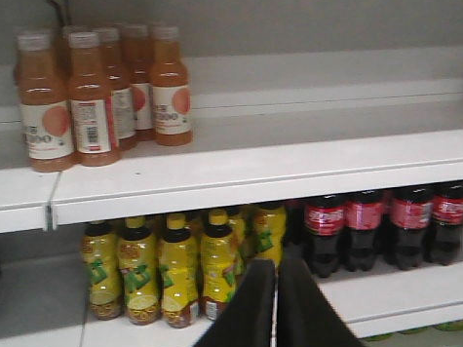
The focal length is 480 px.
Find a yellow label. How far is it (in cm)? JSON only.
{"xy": [98, 256], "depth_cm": 80.5}
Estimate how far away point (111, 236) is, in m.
0.800
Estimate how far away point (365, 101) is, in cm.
106.2
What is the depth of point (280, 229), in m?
0.907
